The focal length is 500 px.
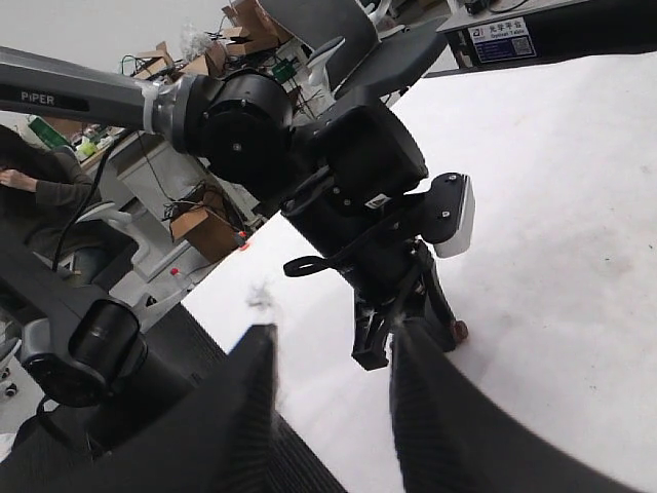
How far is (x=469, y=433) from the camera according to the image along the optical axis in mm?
75

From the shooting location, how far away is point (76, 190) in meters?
1.99

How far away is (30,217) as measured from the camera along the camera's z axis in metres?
1.92

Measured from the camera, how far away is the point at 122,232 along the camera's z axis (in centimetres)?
227.9

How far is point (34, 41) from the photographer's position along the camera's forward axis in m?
2.96

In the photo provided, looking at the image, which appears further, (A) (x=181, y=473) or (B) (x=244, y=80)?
(B) (x=244, y=80)

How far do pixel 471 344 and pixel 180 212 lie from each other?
2.27 m

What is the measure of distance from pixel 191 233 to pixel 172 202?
38.2cm

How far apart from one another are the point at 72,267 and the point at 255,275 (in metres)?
1.56

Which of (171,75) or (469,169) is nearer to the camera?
(469,169)

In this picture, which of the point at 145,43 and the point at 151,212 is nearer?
the point at 151,212

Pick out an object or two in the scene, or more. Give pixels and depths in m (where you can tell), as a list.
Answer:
- person (41, 200)
- bolt (459, 331): 0.421 m

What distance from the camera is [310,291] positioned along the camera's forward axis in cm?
60.7

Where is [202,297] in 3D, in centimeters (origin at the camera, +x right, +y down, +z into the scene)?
(-19.8, 10.9, 75.3)

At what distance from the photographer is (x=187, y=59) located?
241.2 centimetres

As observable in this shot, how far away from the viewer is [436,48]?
206.4 cm

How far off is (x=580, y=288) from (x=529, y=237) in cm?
8.5

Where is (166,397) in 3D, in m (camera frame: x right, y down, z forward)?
(-0.168, 0.173, 0.504)
